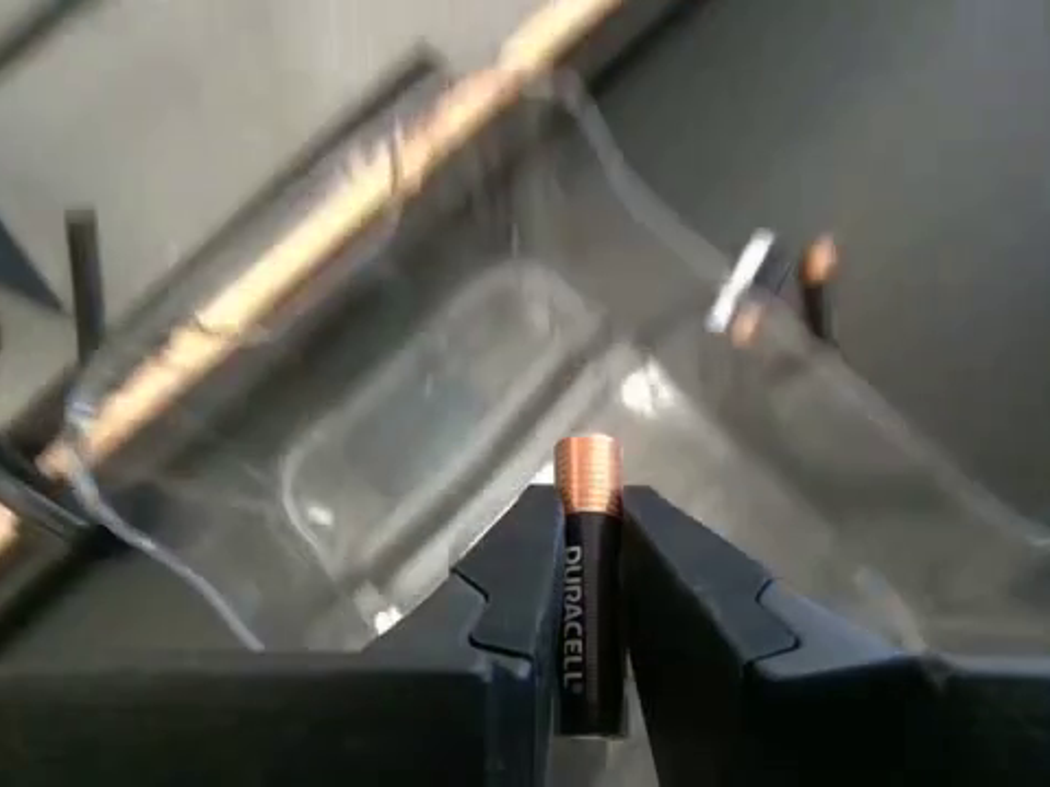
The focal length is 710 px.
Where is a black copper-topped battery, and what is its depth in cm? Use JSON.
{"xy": [582, 571], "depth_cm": 9.1}
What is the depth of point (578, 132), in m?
0.328
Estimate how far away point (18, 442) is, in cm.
28.0
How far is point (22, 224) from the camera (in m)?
1.317
